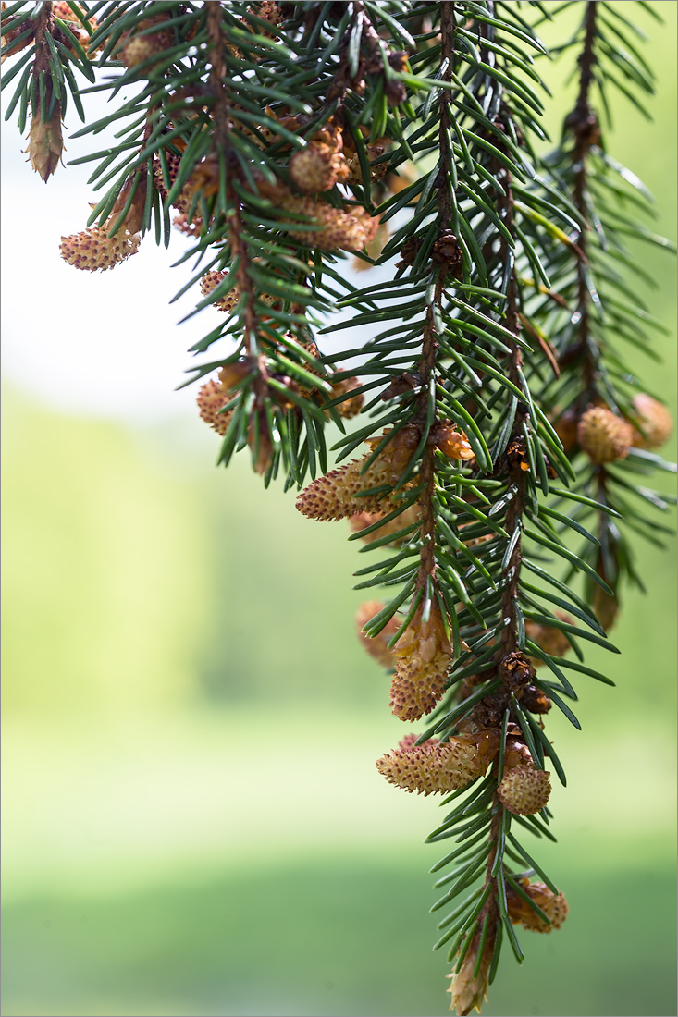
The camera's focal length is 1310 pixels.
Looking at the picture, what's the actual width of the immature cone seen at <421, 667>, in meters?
0.01 m
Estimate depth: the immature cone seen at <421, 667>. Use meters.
0.26 m
